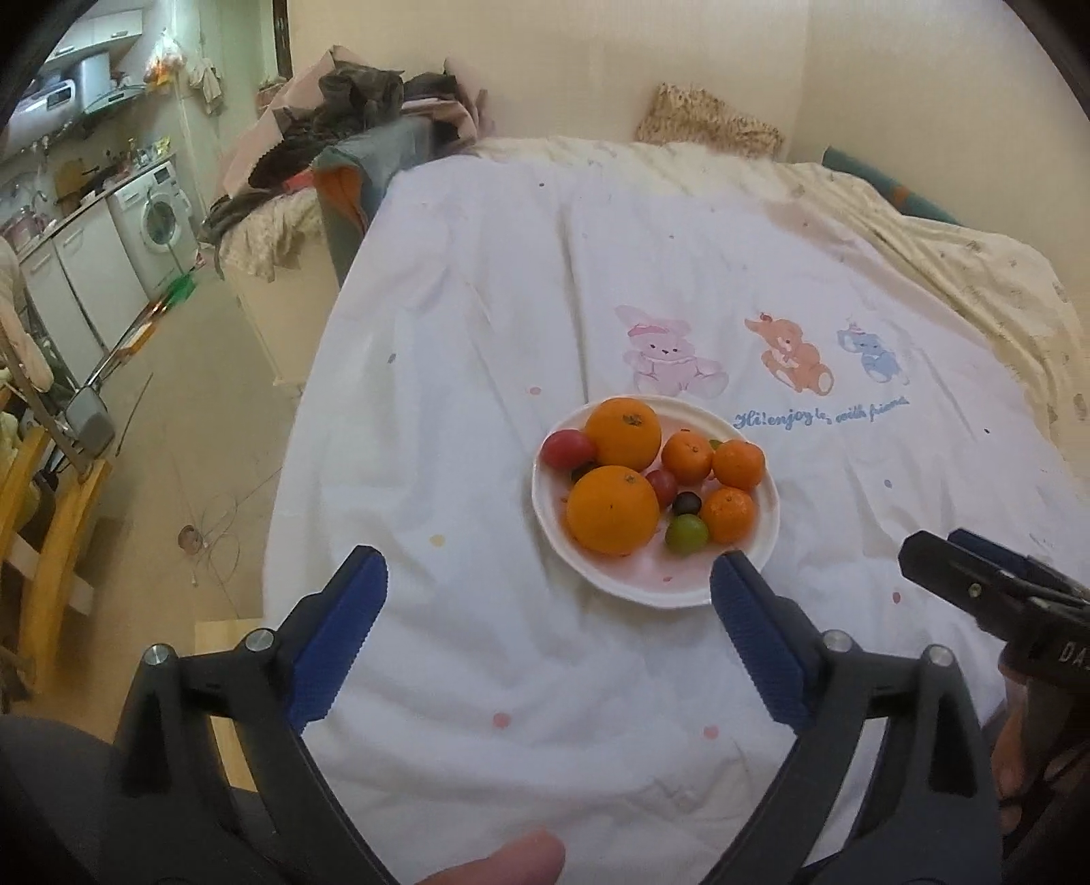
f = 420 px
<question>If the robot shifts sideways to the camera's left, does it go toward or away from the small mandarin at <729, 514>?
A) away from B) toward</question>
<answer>A)</answer>
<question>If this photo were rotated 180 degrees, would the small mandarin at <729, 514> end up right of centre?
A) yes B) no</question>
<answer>B)</answer>
